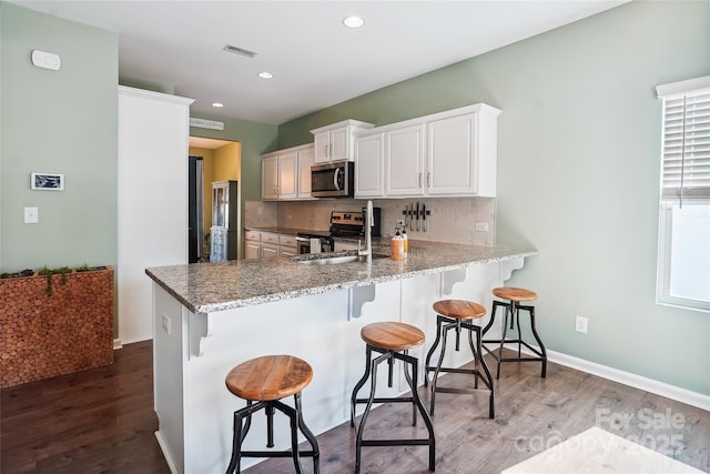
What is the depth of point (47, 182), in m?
2.90
